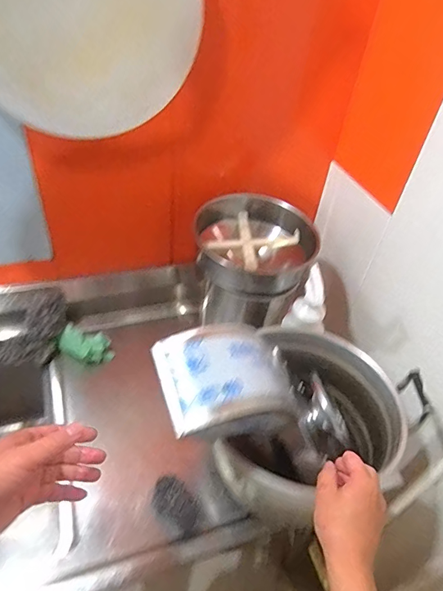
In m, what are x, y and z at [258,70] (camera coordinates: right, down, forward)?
(0.072, -0.436, 0.820)

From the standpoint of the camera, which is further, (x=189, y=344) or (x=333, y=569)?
(x=189, y=344)

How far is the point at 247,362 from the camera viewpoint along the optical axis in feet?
1.82

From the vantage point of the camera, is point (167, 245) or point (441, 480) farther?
point (167, 245)

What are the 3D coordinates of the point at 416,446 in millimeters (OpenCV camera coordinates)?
(397, 307, 863)

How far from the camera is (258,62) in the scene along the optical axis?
81.6cm

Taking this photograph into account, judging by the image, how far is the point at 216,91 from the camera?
2.635 ft

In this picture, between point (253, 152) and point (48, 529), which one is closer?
point (48, 529)

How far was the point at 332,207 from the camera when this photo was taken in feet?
3.36

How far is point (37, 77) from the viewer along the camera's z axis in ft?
2.24

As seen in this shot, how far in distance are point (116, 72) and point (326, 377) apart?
65.4 centimetres

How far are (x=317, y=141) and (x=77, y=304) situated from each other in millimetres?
654

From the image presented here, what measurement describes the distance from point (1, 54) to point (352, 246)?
76.5 cm

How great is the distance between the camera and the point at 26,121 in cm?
70.7

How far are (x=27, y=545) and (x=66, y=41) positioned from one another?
801 millimetres

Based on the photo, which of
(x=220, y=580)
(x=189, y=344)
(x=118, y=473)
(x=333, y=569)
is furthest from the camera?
(x=220, y=580)

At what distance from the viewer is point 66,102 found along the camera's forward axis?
72.4cm

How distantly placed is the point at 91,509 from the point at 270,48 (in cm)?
92.1

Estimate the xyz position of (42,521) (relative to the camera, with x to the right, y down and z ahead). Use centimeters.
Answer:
(-29.2, 36.9, 69.1)

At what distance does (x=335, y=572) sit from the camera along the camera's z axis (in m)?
0.42

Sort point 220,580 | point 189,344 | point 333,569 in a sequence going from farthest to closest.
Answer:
1. point 220,580
2. point 189,344
3. point 333,569

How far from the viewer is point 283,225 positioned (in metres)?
0.87

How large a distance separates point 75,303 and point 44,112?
0.40 metres
